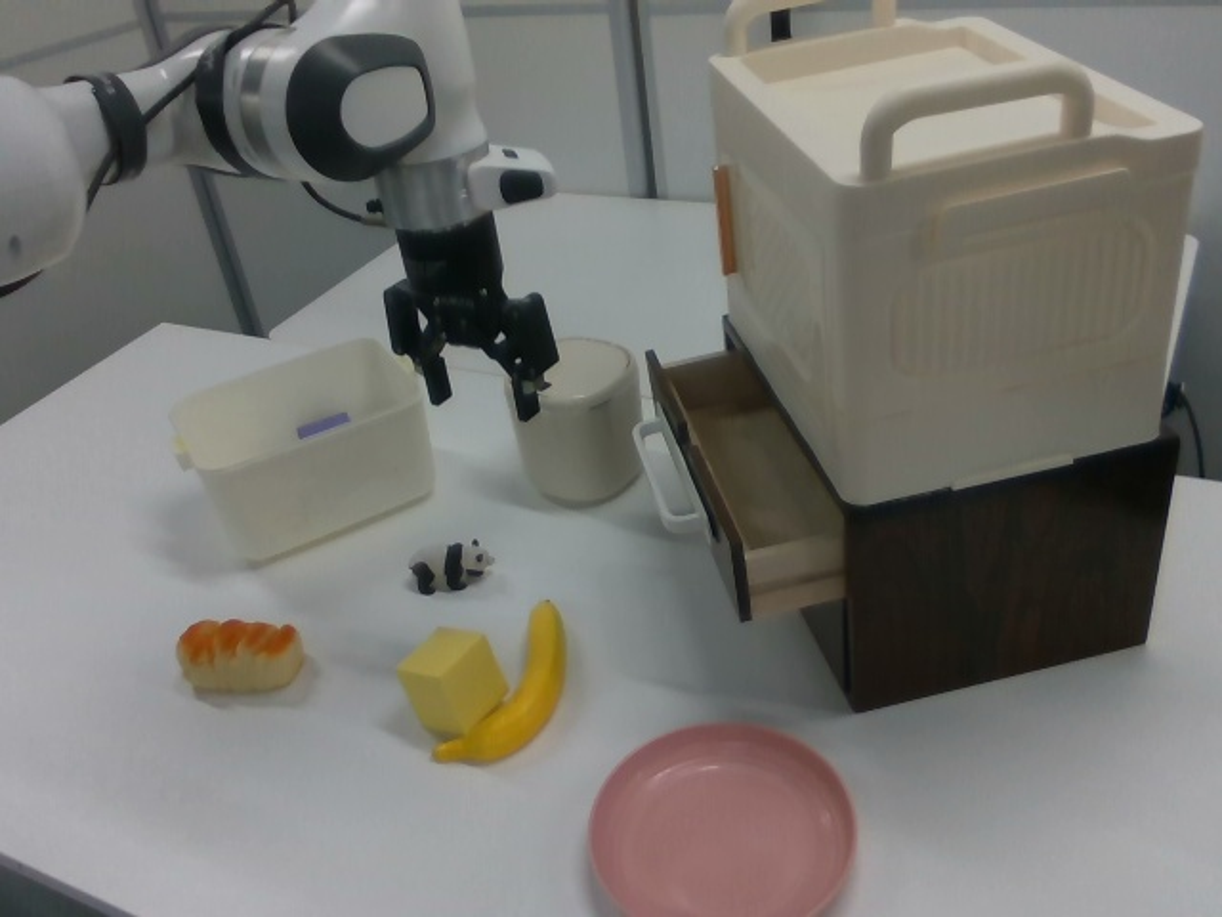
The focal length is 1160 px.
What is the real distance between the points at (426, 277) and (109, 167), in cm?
22.8
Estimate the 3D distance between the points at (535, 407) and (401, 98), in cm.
26.9
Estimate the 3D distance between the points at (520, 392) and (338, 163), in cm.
24.4
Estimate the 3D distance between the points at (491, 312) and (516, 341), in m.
0.036
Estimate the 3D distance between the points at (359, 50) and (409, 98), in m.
0.043
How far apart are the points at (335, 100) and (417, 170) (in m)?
0.106
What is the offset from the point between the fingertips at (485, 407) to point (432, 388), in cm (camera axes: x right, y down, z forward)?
-4.5, -1.6, 0.7
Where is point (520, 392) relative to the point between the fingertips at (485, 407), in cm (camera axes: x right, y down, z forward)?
3.2, -1.0, -4.5
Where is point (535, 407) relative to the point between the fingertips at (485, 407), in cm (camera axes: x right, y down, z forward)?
4.3, 0.2, -3.6
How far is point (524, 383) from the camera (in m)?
0.906
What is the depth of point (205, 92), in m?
0.752
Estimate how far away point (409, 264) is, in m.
0.865
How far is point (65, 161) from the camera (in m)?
0.587
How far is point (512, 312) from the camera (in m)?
0.867
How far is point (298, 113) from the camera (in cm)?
70.9
